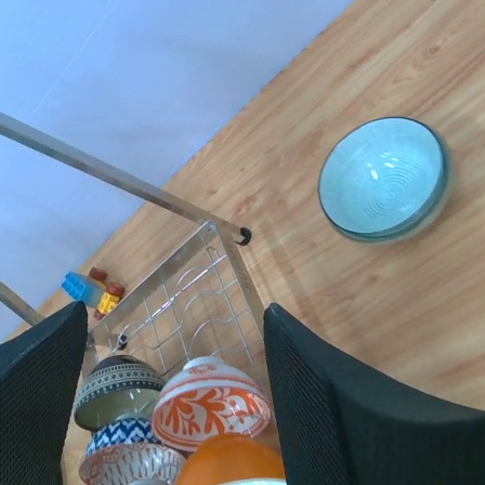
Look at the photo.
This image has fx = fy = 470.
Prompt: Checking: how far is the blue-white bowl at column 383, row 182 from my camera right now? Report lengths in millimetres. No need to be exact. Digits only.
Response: 416

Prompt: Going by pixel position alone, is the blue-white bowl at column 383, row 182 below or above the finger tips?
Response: above

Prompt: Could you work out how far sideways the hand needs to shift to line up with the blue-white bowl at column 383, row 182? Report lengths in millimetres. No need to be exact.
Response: 176 to the right

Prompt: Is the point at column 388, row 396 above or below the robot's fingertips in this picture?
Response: below

